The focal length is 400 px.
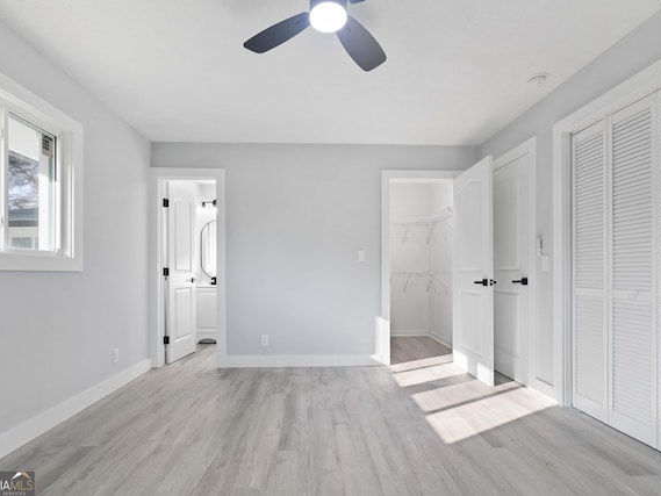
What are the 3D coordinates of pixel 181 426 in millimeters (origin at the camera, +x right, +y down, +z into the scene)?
(-957, 1152, 2553)

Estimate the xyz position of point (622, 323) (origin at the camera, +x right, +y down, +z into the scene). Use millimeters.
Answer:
(1770, 458, 2395)

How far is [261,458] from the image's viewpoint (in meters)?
2.12

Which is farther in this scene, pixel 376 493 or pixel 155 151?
pixel 155 151

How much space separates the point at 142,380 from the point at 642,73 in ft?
14.2

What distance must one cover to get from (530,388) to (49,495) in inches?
128

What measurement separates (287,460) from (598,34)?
2946 mm

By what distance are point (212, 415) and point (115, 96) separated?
2506 mm

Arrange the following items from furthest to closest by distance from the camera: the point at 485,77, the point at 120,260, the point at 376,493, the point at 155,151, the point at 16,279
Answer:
1. the point at 155,151
2. the point at 120,260
3. the point at 485,77
4. the point at 16,279
5. the point at 376,493

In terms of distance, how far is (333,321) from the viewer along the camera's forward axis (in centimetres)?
417

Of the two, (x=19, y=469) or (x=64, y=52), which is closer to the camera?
(x=19, y=469)

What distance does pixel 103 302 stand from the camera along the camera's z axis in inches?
125

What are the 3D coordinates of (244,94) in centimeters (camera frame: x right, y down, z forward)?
(-66, -117, 303)

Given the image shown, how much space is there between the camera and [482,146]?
167 inches

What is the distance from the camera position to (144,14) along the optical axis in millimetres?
2075

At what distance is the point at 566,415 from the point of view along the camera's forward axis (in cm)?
269

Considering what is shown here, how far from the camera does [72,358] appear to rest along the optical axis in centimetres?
274

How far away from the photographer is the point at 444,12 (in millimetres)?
2058

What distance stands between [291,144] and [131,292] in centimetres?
215

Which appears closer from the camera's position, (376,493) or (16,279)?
(376,493)

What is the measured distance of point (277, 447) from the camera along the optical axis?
2.25 metres

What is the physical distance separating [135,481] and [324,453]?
940mm

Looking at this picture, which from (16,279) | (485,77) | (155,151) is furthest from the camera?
(155,151)
